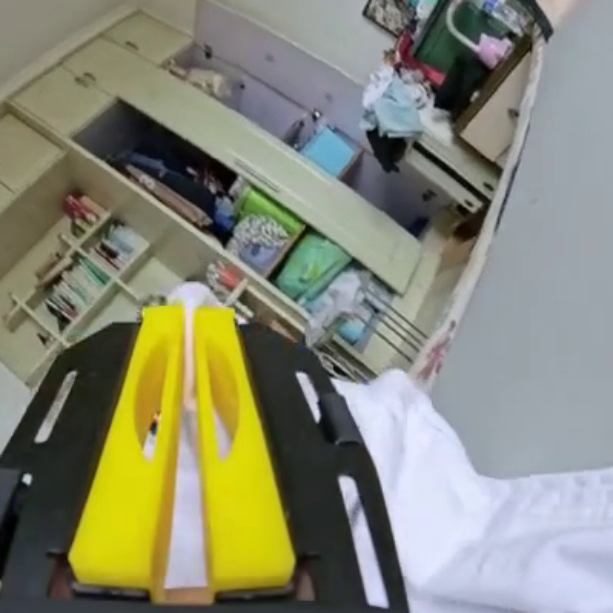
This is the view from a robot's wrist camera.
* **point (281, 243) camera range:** 3.18 meters.
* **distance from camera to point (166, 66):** 3.36 meters.
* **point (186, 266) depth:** 3.34 meters.
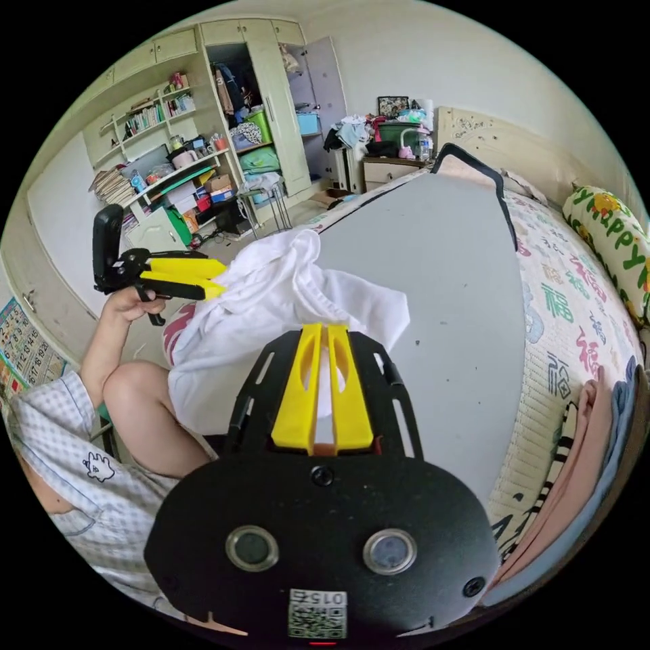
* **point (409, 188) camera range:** 0.80 meters.
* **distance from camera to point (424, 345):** 0.27 meters.
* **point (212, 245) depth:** 2.34 meters.
